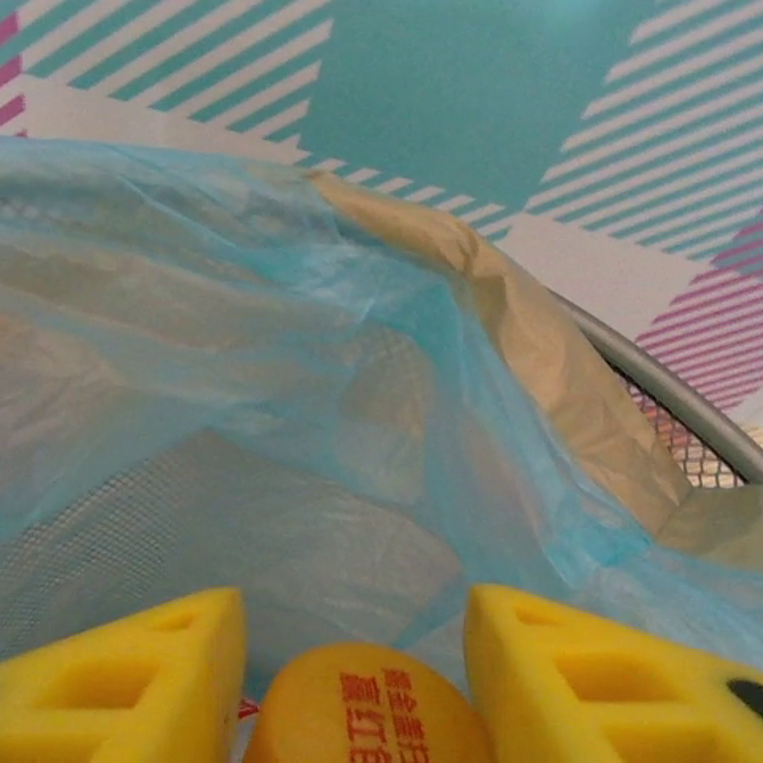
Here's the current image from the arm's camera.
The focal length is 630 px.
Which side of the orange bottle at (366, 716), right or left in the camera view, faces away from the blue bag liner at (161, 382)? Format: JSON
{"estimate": "right"}
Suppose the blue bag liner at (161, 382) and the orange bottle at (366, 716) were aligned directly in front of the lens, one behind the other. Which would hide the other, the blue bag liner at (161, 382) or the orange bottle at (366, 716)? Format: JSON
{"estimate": "the orange bottle"}
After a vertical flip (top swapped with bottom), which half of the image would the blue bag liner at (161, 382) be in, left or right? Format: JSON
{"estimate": "left"}
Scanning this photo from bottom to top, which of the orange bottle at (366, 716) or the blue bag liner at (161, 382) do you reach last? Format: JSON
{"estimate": "the blue bag liner"}
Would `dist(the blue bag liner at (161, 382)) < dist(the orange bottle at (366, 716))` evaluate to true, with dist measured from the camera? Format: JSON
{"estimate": "no"}
